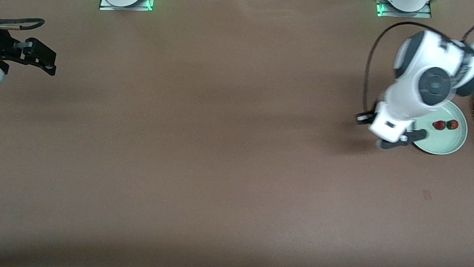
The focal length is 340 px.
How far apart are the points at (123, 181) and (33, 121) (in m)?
0.377
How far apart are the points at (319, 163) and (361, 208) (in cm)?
18.2
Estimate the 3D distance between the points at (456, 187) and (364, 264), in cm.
37.3
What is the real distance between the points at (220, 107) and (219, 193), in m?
0.280
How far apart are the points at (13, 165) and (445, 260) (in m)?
1.330
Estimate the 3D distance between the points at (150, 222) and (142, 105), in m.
0.382
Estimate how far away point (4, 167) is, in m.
1.067
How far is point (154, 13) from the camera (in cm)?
124.6
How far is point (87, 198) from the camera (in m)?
1.037
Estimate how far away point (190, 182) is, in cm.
105.1
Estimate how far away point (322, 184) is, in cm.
105.0
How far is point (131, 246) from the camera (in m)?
0.990
